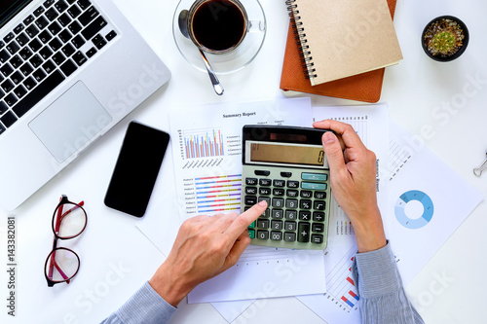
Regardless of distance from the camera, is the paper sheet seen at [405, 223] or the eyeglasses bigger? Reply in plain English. In real life, the paper sheet.
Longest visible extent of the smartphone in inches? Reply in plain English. I make the smartphone about 5.3 in.
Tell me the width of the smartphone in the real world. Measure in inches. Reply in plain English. It's about 2.5 in across.
